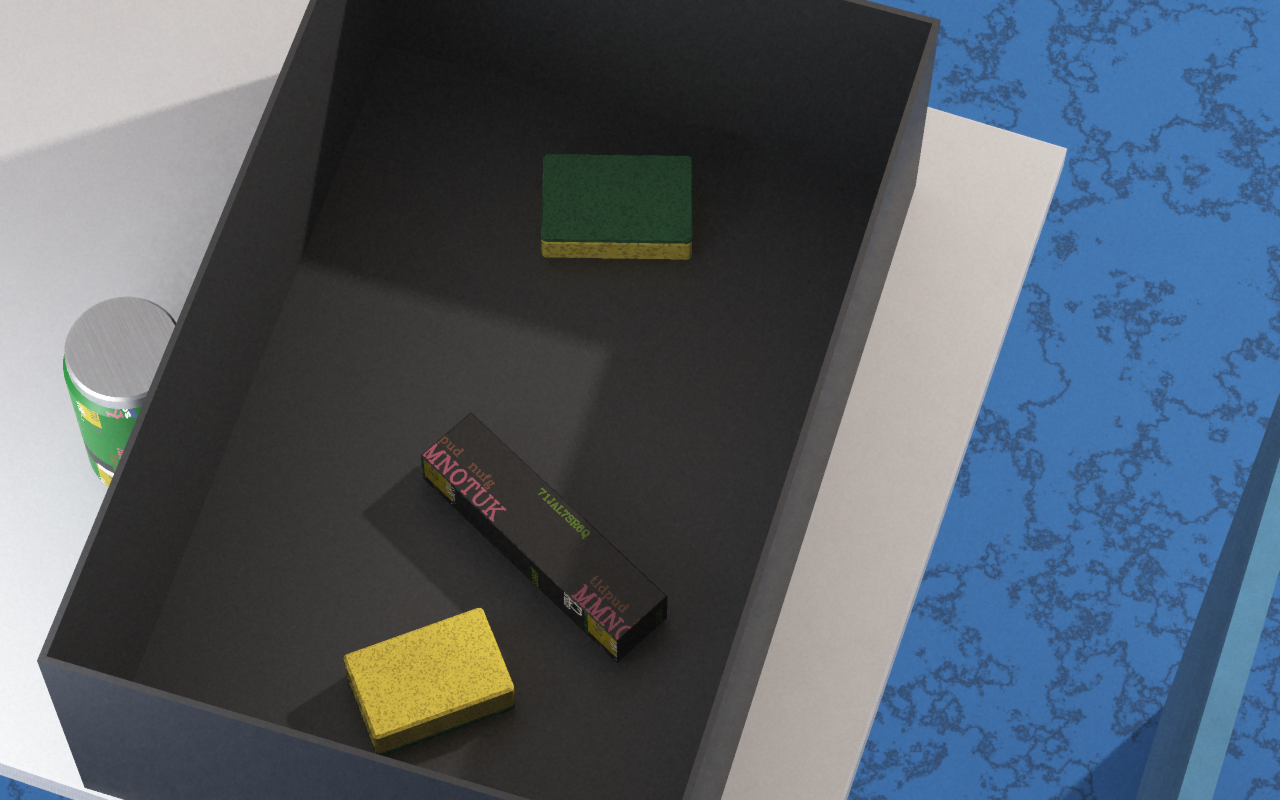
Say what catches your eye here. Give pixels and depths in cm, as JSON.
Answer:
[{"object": "sponge", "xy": [429, 682], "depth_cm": 237.4}]

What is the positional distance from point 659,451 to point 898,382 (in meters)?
0.17

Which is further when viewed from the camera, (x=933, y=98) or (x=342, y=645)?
(x=933, y=98)

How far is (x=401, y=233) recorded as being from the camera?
256.2cm

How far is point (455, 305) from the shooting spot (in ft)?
8.32

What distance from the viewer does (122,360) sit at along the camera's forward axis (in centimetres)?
235.2

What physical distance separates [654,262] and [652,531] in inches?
8.15

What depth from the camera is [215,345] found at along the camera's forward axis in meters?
2.38

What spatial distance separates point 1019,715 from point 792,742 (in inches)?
41.37

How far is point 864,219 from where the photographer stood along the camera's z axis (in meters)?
2.57

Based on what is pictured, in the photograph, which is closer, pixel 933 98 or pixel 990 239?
pixel 990 239

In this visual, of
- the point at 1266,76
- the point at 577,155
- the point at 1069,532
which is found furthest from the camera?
the point at 1266,76

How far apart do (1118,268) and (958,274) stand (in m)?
1.10

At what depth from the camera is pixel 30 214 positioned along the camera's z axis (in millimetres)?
2571

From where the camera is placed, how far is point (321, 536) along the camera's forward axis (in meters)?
2.46

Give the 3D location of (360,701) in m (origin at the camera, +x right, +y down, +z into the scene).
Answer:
(-0.182, 0.196, 2.369)

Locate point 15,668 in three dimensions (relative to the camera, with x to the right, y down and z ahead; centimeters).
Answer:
(-41.5, 17.8, 241.8)

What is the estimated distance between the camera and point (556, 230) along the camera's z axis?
253.0 centimetres
